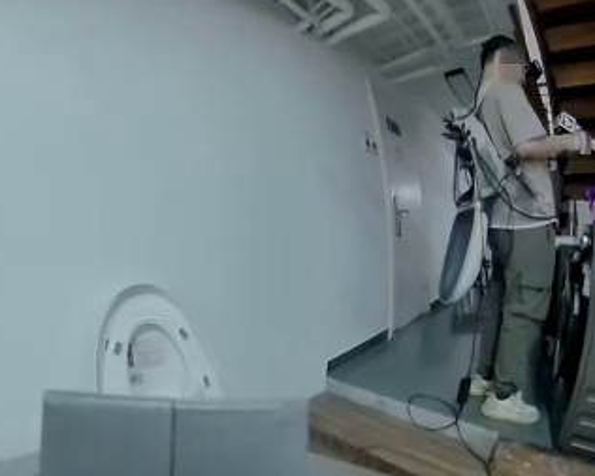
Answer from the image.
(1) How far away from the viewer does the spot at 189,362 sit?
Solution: Looks like 32.0 in.
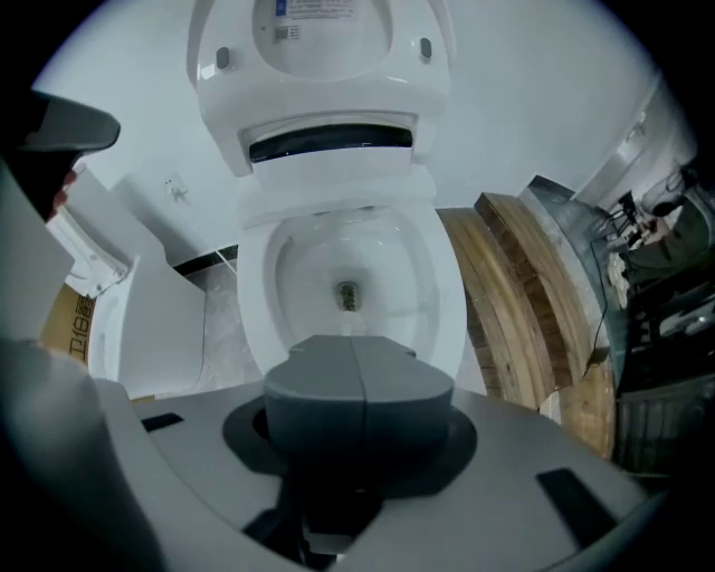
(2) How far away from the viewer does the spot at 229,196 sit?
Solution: Looks like 18.0 in.
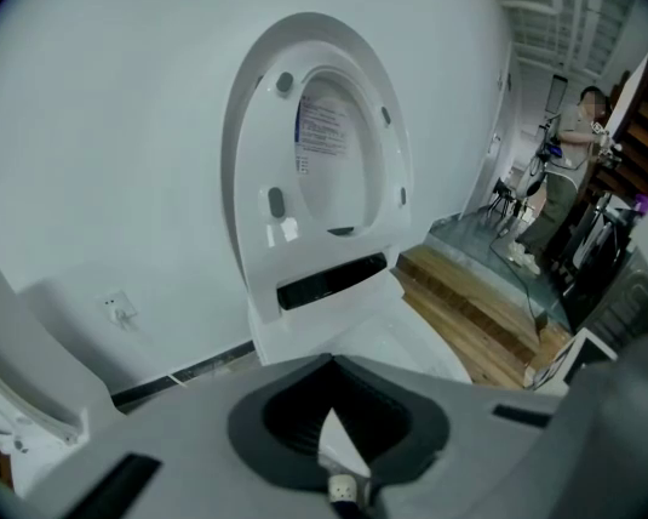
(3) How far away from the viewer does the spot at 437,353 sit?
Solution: Looks like 14.5 in.
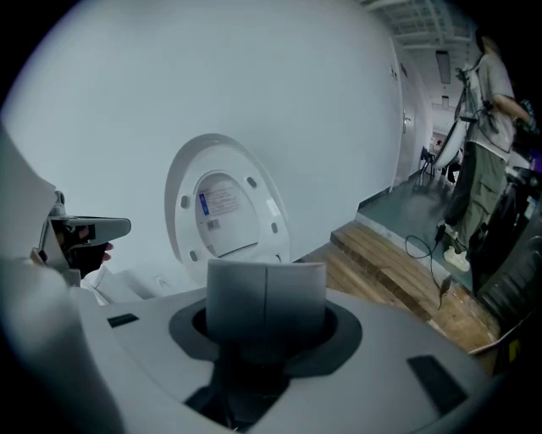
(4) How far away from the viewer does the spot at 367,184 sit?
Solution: Looks like 39.7 in.
